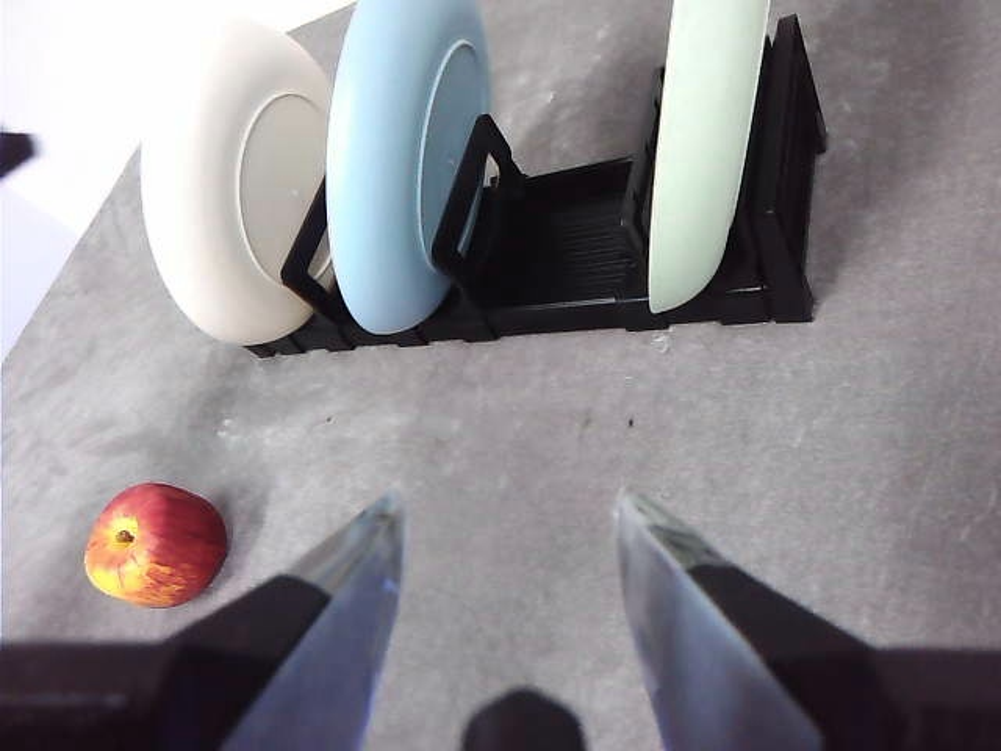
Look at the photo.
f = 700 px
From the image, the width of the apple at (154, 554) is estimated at 75 millimeters.
